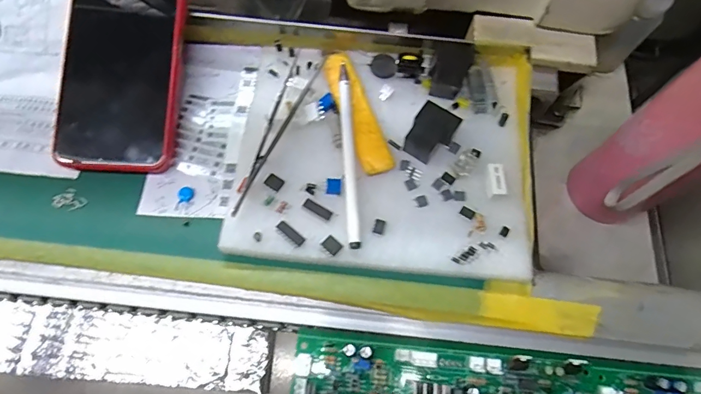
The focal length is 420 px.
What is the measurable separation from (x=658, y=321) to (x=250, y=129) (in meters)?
0.28

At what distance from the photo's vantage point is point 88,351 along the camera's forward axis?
1.124 ft

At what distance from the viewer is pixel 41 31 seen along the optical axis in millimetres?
296

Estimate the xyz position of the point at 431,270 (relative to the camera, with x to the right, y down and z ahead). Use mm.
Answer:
(48, 44, 250)

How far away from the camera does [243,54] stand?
319 millimetres

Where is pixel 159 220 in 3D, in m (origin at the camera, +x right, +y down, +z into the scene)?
(-0.124, 0.015, 0.271)

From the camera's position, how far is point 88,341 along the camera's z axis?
345 mm

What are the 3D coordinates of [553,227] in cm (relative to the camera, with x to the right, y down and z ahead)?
(19.1, 2.8, 39.2)

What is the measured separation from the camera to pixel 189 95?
0.30 metres

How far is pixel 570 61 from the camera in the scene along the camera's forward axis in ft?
1.25

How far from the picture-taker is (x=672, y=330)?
252 mm

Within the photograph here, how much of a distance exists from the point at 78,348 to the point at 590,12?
517 mm

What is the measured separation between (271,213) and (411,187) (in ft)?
0.30

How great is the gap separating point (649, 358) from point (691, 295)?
0.05 meters

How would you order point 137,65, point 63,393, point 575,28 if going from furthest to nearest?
1. point 575,28
2. point 63,393
3. point 137,65

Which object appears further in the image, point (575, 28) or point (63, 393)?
point (575, 28)

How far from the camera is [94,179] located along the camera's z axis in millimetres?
279

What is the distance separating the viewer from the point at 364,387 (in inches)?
9.61

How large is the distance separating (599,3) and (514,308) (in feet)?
0.91

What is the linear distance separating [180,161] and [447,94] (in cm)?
19.0

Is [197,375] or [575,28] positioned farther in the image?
[575,28]

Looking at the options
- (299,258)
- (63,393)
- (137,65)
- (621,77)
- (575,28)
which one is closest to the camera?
(299,258)
